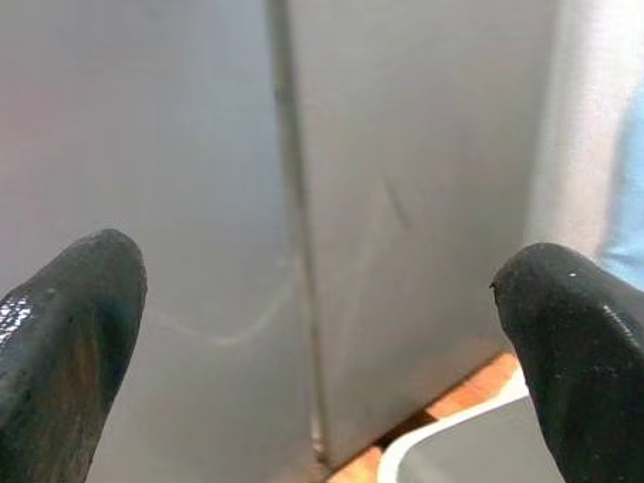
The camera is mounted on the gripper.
[request] What's the z-distance of pixel x=302, y=402 from the camera? In cm, please. Tell me briefly.
[reply] Somewhere near 72.8 cm.
[request] What's the length of the vector from pixel x=317, y=10 to pixel x=279, y=6? In cm, please. Tell me briefly.
[reply] I'd say 3.9 cm.
[request] What is the distance between the camera and pixel x=317, y=10? In cm, please. Tell me briefly.
[reply] Depth: 48.2 cm.
[request] Distance from camera: which is greater, pixel x=279, y=6 or pixel x=87, y=344? Tell me briefly.
[reply] pixel x=279, y=6
[request] Distance of pixel x=637, y=357 from the lens? In cm, please. Tell me briefly.
[reply] Approximately 7.0 cm.
